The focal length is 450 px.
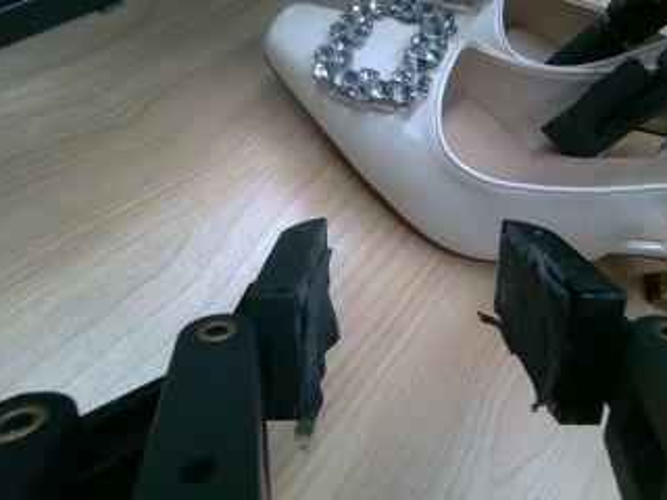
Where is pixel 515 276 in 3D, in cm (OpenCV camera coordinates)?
(3.9, 0.6, 9.5)

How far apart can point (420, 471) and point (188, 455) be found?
110 mm

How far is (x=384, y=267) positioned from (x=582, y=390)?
99mm

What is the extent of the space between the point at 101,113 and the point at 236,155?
0.158ft

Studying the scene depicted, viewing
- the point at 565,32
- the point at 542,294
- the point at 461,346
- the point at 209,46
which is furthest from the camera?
the point at 565,32

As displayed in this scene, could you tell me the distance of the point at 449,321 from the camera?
16.7 cm

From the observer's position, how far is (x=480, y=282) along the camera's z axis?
0.584 feet

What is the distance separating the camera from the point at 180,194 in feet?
0.53

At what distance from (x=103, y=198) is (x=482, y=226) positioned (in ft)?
0.42

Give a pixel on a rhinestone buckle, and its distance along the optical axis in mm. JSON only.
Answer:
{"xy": [386, 53], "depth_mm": 159}

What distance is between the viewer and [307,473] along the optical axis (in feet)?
0.44

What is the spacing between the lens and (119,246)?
0.487 feet

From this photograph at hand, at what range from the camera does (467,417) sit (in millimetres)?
153

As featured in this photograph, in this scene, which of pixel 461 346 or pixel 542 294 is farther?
pixel 461 346

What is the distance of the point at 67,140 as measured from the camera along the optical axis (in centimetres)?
15.9

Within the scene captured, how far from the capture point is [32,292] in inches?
5.39

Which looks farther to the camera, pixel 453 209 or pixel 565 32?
pixel 565 32

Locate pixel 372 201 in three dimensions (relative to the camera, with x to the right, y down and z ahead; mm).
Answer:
(16, -20, 181)
